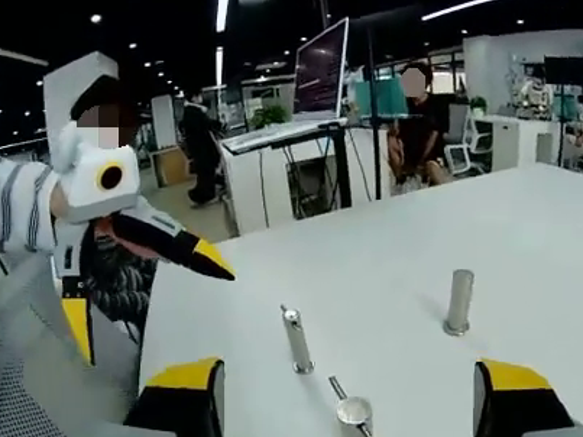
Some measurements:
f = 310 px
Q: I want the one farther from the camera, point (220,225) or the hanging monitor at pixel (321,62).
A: point (220,225)
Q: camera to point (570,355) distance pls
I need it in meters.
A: about 0.168 m
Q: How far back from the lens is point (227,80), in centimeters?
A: about 506.1 cm
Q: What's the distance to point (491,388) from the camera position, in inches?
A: about 2.9 in
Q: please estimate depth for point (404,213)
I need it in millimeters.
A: about 556 mm
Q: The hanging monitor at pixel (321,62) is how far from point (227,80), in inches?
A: about 195.8 in
